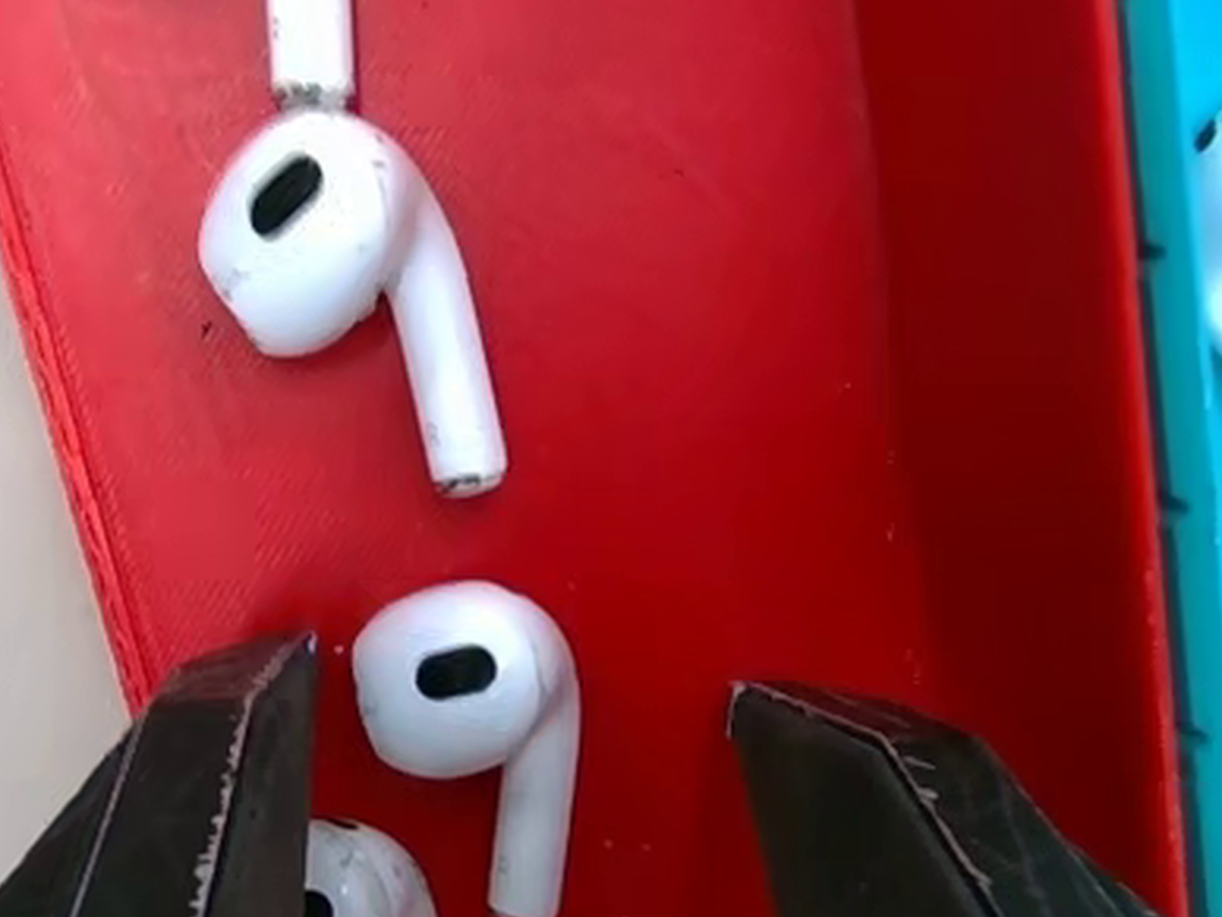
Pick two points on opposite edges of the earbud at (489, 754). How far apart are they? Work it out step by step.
Real size ≈ 1.8 cm
Edge pixels: (379, 754), (577, 754)
Size in the image = 577 - 379 = 198 px
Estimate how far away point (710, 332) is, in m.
0.111
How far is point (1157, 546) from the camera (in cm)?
8.4
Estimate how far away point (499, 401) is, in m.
0.109
